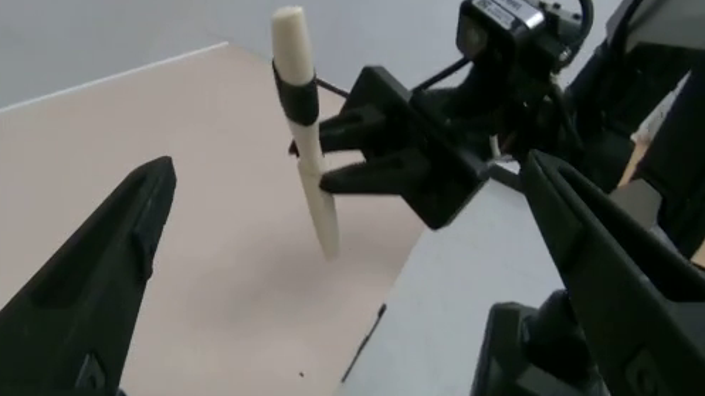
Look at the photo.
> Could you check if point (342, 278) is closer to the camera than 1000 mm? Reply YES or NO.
YES
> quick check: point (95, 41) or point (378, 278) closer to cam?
point (378, 278)
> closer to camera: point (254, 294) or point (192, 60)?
point (254, 294)
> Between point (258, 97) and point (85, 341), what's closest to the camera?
point (85, 341)
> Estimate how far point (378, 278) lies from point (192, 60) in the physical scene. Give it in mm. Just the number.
658
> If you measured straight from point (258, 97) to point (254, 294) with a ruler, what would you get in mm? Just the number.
514
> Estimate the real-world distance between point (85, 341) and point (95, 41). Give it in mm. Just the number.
849
